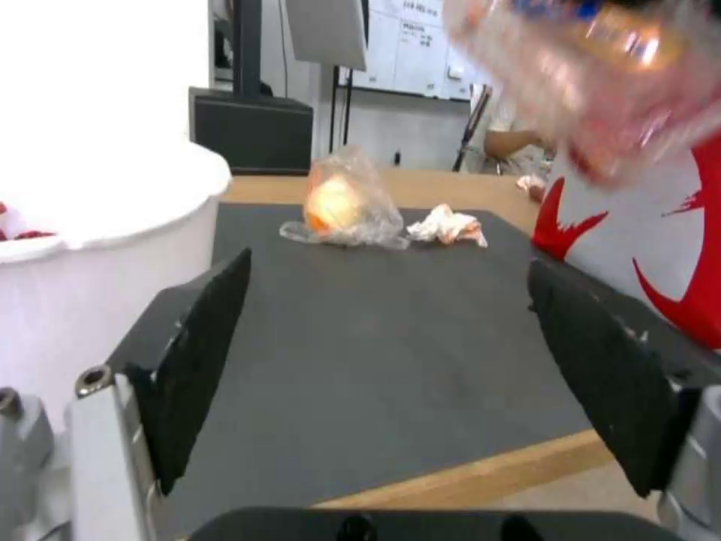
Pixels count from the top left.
[request] Which of the two, the spot at (387,358) or the spot at (479,466), is further from the camera?
A. the spot at (387,358)
B. the spot at (479,466)
[reply] A
[request] For this image, determine the depth of the spot at (326,78).
A. 612 centimetres
B. 300 centimetres
C. 72 centimetres
D. 147 centimetres
[reply] B
[request] The spot at (219,237) vs the spot at (397,125): is the first one nearer the camera?
A. Yes
B. No
[reply] A
[request] What's the range from the camera to the spot at (44,188)?
A. 16 centimetres
B. 29 centimetres
C. 55 centimetres
[reply] B
[request] Quick sanity check: the spot at (148,113) more than 49 centimetres out from the camera?
A. Yes
B. No
[reply] A
